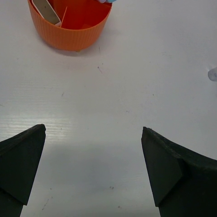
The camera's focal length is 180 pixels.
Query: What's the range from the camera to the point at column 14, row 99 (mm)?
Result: 332 millimeters
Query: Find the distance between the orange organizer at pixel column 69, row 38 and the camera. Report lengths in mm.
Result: 312 millimeters
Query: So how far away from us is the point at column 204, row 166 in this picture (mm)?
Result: 68 millimeters
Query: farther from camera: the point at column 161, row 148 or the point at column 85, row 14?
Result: The point at column 85, row 14
